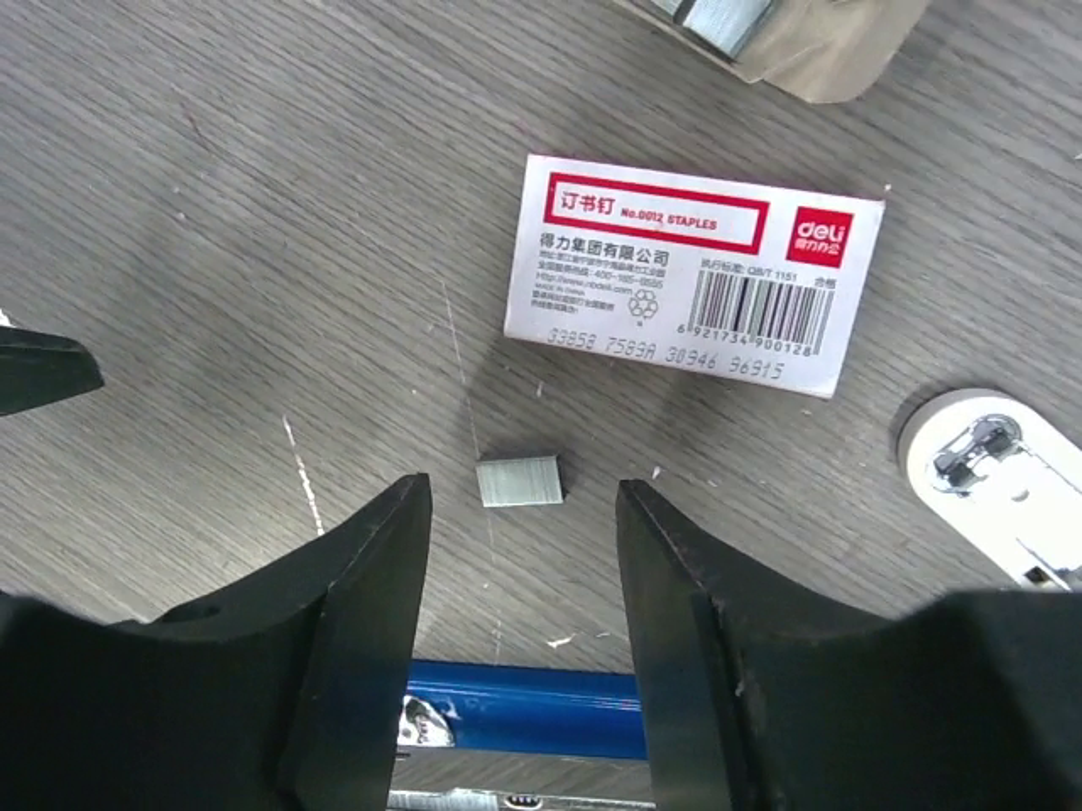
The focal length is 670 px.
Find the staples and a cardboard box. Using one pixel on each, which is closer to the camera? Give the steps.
Staples: pixel (519, 482), depth ~ 17.1 cm
Cardboard box: pixel (690, 271), depth ~ 13.0 cm
Compare the depths: 13.0 < 17.1
Answer: cardboard box
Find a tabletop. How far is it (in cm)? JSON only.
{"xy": [203, 201], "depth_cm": 17.0}
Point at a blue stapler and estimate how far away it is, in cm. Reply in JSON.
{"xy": [524, 710], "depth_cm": 18.6}
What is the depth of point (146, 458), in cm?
20.0
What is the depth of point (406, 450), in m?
0.177
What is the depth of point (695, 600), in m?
0.080
